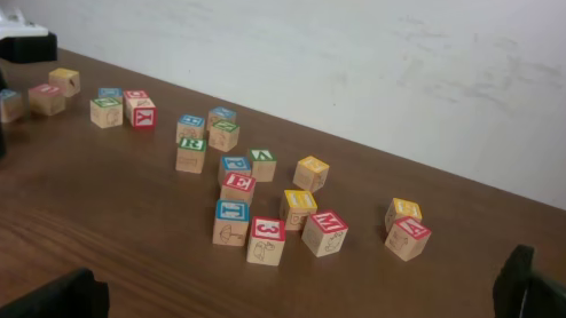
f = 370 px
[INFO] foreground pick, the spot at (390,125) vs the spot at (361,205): spot at (361,205)
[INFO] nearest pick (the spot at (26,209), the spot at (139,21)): spot at (26,209)
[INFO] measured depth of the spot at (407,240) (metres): 0.379
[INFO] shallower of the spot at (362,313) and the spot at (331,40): spot at (362,313)
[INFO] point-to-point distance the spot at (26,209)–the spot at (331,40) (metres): 0.448
